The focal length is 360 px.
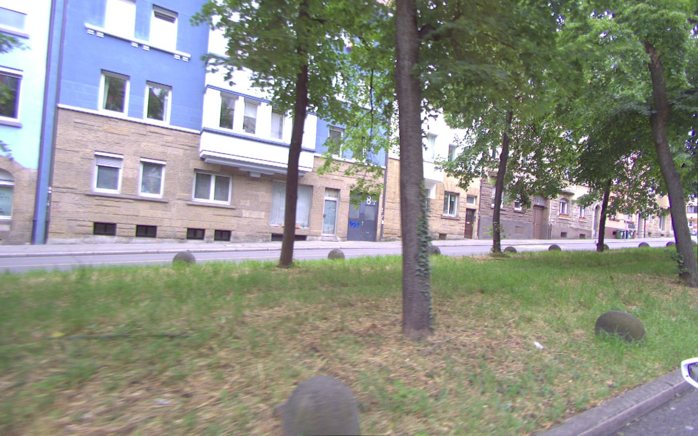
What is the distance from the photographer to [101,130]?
1470 centimetres

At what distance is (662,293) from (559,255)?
5.29 meters

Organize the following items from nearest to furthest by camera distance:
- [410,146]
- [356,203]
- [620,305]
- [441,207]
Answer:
[410,146] → [620,305] → [356,203] → [441,207]

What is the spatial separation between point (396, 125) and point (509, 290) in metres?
3.41

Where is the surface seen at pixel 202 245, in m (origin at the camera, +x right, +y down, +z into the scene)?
(-6.17, 0.99, 14.81)

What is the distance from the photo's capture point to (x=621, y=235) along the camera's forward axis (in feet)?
111

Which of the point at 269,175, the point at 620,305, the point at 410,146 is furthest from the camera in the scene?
the point at 269,175

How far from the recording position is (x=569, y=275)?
788 centimetres

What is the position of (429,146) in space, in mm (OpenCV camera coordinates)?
(5026, -4623, 23100)

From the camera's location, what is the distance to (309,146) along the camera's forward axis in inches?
719

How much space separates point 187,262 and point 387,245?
12351mm

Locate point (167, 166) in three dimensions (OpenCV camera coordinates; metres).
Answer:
(-8.20, -2.34, 15.97)

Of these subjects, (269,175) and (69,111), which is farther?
(269,175)

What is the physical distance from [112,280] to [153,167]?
12.6 m

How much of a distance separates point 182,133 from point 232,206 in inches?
152

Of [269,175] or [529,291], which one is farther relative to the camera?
[269,175]

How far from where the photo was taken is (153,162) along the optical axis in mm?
15918

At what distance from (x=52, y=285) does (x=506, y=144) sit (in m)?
13.1

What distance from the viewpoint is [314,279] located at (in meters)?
6.36

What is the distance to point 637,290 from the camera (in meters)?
6.42

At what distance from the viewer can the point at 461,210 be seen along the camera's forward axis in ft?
83.4

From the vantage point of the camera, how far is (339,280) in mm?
6613
